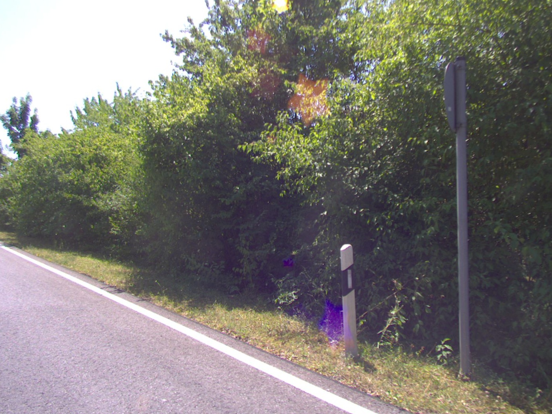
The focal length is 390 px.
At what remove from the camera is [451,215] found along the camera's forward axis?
14.1 ft

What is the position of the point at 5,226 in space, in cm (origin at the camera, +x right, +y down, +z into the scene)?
(-1460, 102, 2136)

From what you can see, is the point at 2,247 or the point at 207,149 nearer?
the point at 207,149

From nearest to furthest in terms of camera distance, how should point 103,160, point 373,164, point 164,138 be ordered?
point 373,164, point 164,138, point 103,160

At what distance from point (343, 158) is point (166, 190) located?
3988mm

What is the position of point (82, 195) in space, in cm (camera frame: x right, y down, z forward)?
(-638, -38, 1304)

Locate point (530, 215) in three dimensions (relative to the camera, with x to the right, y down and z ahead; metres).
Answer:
(2.56, 0.08, 3.98)

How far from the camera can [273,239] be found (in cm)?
799

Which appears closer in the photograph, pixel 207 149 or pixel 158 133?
pixel 158 133

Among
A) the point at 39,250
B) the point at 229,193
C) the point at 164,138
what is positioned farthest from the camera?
the point at 39,250

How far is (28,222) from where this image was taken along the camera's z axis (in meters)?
17.0

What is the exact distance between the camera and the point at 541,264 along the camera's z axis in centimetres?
394

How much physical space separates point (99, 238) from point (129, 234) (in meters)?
3.41

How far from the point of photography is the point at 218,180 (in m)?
7.11

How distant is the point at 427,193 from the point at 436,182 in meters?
0.19

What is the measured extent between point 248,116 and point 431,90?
177 inches

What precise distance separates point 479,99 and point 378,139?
1.51 m

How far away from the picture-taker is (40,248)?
1251cm

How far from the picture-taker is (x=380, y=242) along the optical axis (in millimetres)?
5495

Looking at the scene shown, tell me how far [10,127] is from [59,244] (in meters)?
16.1

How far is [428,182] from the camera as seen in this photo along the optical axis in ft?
16.0

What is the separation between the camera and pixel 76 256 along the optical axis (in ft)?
34.9

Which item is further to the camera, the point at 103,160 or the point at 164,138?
the point at 103,160
